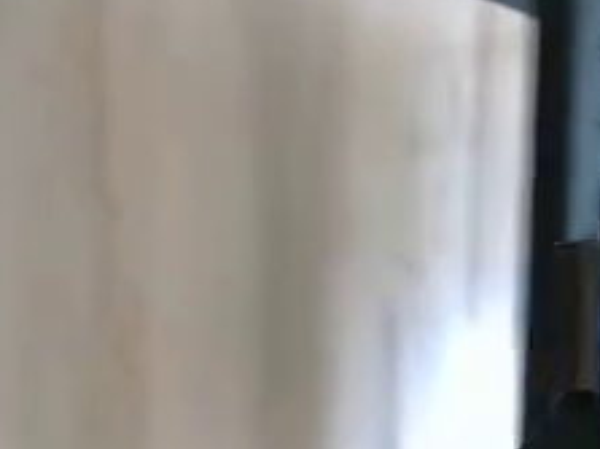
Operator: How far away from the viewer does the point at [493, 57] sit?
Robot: about 14.3 inches
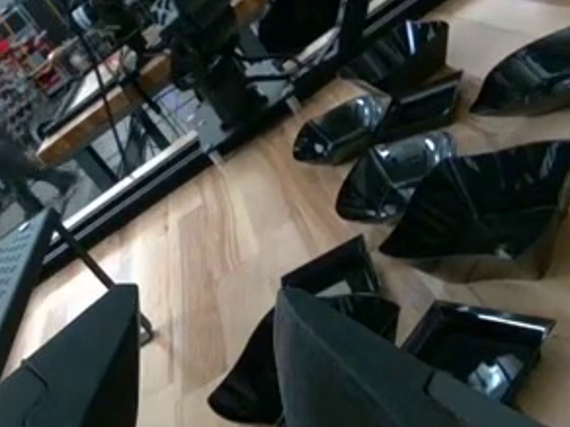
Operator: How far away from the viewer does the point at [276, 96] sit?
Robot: about 29.4 inches
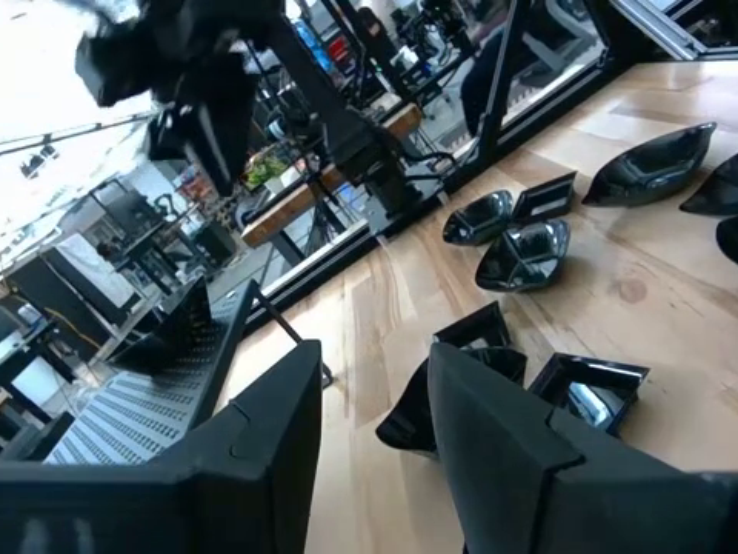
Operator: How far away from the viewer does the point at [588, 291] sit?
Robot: about 15.2 inches
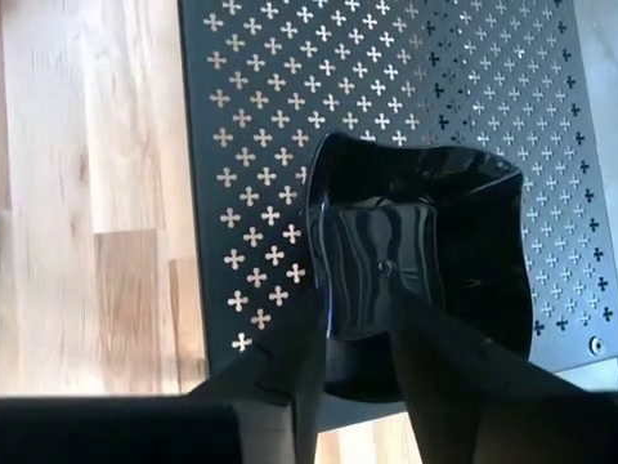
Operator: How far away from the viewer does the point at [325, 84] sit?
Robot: about 7.0 inches
